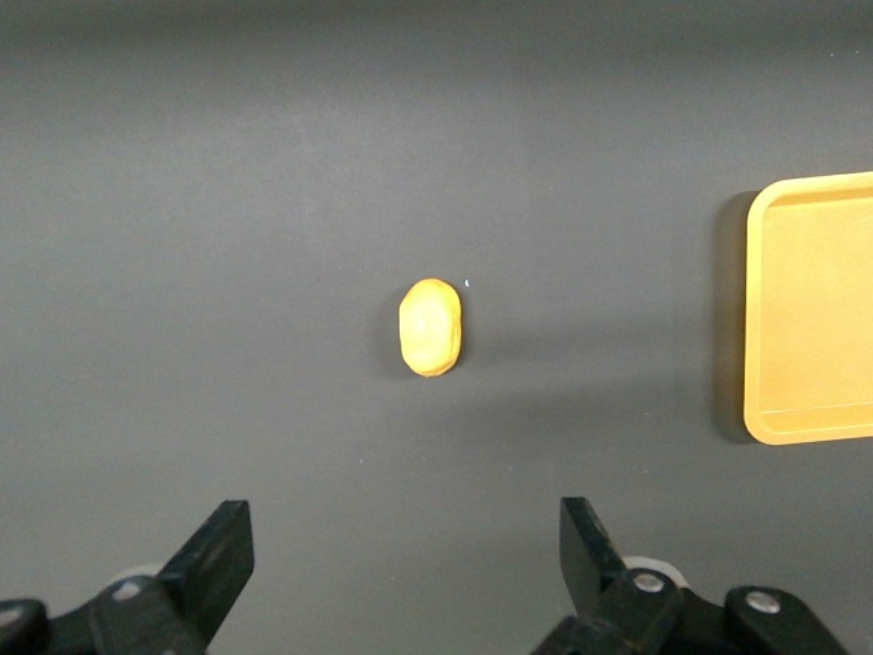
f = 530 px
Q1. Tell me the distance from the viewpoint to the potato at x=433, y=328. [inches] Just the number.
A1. 19.2

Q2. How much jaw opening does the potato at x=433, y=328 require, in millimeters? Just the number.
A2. 59

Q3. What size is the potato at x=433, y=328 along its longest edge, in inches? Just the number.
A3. 3.7

